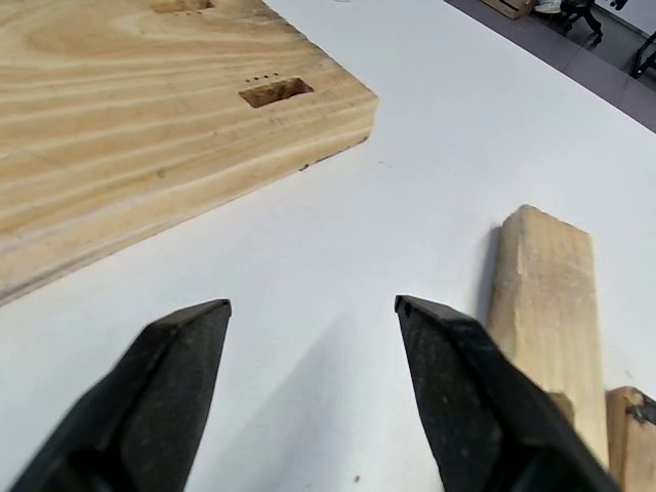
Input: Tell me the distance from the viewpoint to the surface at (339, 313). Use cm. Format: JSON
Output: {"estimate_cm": 13.7}
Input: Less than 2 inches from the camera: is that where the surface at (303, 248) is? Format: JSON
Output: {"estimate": false}
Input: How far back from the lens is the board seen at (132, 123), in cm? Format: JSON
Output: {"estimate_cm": 13.9}
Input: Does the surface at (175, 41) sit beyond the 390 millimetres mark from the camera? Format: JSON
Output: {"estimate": false}
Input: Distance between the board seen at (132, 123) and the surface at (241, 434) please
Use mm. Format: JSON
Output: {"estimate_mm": 138}
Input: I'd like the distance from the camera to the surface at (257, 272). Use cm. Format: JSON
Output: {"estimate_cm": 13.8}
